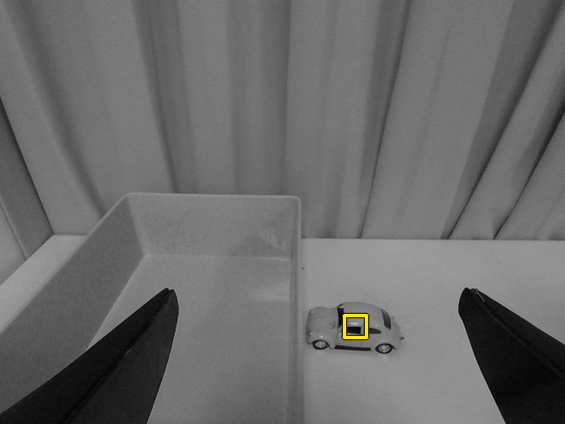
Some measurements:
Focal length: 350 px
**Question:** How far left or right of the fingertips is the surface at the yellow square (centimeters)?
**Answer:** right: 7.0 centimeters

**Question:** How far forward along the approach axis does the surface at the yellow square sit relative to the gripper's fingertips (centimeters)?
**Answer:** 19.1 centimeters

